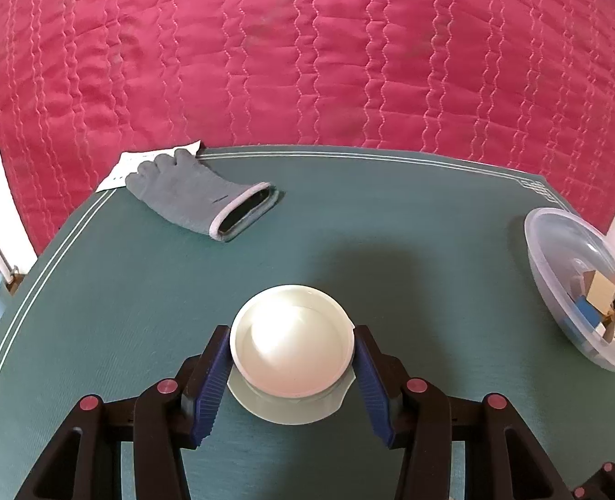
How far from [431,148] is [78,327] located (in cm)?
50.5

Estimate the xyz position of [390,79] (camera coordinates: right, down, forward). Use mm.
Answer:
(123, -247, 345)

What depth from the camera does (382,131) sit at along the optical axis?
1.288 ft

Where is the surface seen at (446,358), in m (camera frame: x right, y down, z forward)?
(0.090, 0.068, 0.155)

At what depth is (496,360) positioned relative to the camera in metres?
0.150

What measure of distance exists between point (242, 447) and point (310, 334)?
0.244 ft

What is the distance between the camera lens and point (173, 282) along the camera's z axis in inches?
7.73

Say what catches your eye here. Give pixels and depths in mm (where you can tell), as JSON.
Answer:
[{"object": "grey glove", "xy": [201, 197], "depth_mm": 258}, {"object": "clear plastic bowl", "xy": [568, 256]}, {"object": "green table", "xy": [384, 233], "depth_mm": 246}, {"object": "white round cup", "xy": [291, 339], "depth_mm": 107}, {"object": "red quilt", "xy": [316, 50], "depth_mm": 318}]

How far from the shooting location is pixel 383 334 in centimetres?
16.9

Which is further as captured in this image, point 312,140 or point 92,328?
point 312,140

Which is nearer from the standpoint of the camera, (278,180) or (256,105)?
(278,180)

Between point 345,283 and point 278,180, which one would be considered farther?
point 278,180

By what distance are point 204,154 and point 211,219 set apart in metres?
0.204

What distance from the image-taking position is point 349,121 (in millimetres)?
383

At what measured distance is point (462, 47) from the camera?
29.6 cm

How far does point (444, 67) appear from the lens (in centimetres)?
32.3

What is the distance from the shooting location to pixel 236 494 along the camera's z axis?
94 mm

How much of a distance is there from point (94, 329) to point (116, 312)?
0.022 meters
